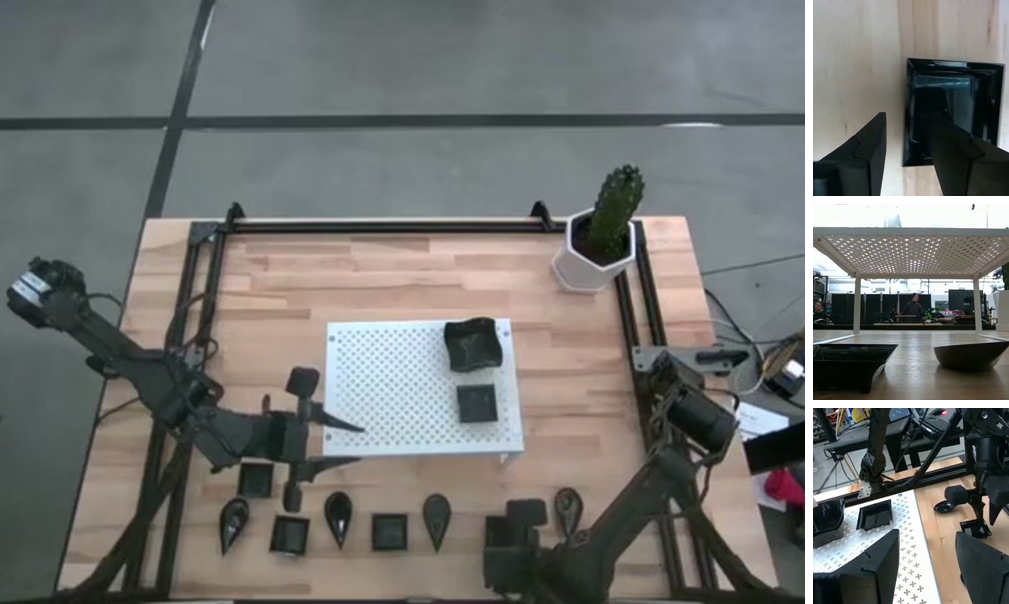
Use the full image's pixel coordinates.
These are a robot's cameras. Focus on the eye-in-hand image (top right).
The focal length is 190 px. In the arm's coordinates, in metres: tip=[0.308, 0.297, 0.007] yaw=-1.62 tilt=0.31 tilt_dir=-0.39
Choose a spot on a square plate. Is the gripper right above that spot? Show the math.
Square plate: at (954, 112)
Going straight down, the gripper lands at: (911, 122)
Error right in the image ≈ 0.027 m
Error up in the image ≈ 0.005 m
Image right, in the arm's axes = (cos(yaw), sin(yaw)) = (cos(-1.62), sin(-1.62)) = (-0.049, -0.999)
Image up, in the arm's axes = (-sin(yaw), cos(yaw)) = (0.999, -0.049)
Move = error right × image right + error up × image up = 0.027 × (-0.049, -0.999) + 0.005 × (0.999, -0.049) = (0.004, -0.027) m
Goal = tip + move = (0.308, 0.297) + (0.004, -0.027) = (0.312, 0.270) m
Length of the move = √(0.004² + (-0.027)²) = 0.027 m
Lined up (within 0.02 m)? 0.027 ≥ 0.02, so no
